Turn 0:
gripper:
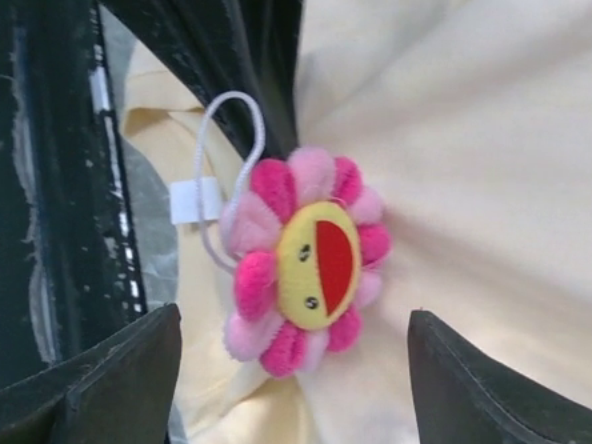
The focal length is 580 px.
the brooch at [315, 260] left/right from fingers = 0.006 m to the right
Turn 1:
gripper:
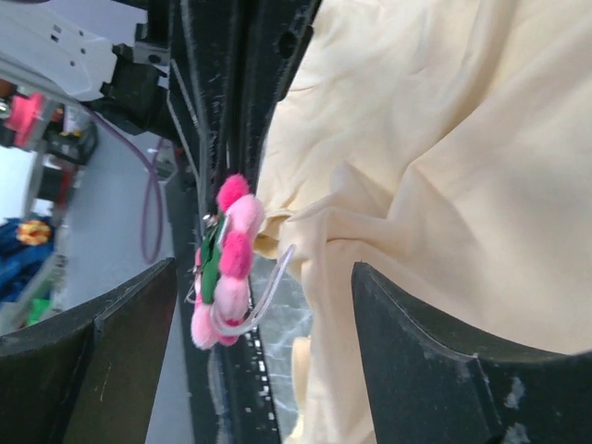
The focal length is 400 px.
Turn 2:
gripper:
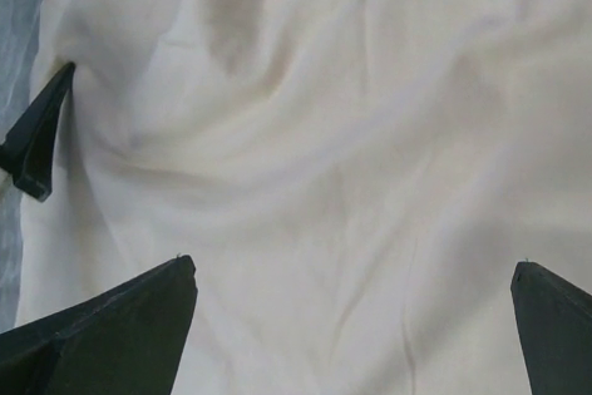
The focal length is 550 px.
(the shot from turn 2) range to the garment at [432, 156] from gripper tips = 0.076 m
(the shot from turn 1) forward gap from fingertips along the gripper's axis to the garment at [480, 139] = 0.129 m
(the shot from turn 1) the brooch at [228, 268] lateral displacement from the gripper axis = 0.011 m to the left
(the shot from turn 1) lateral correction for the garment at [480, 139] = 0.138 m to the right
